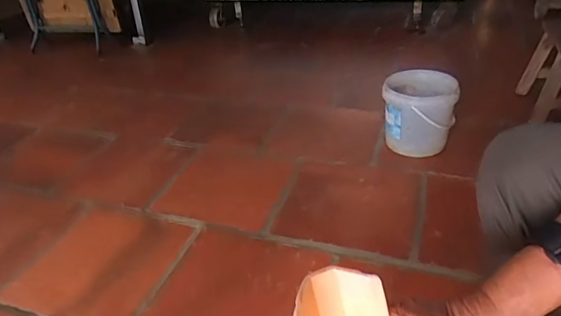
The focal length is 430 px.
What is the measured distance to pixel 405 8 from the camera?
100.09 inches

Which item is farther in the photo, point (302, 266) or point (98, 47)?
point (98, 47)

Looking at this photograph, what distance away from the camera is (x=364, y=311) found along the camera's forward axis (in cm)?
32.6

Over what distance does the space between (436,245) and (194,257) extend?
1.842ft

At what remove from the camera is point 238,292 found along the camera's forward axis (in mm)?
848

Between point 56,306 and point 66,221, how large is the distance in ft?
0.847

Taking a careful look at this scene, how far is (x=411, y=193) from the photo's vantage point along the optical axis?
1.117 m

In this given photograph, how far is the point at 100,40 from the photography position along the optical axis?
2.320 meters

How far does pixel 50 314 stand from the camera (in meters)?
0.867

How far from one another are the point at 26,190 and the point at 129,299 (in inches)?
21.01

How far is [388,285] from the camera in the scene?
835 mm

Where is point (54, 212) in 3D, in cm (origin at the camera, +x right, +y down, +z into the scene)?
(-55.9, 13.4, 106.6)

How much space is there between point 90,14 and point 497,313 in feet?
7.774

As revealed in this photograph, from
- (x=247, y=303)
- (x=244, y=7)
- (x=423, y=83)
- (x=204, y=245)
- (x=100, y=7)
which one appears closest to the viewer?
(x=247, y=303)

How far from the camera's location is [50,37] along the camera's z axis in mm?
2389

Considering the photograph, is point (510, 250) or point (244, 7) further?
point (244, 7)

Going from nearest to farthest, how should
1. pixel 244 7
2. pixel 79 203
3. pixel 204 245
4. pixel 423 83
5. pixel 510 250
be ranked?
1. pixel 510 250
2. pixel 204 245
3. pixel 79 203
4. pixel 423 83
5. pixel 244 7

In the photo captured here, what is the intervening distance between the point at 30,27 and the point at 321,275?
8.915ft

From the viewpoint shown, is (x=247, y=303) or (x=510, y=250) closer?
(x=510, y=250)

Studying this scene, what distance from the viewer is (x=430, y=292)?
2.722 ft

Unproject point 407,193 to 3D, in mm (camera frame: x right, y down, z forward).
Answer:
(329, 92, 1117)

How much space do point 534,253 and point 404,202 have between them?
0.778 meters

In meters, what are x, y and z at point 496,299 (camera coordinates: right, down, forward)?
(0.160, 0.104, 0.320)
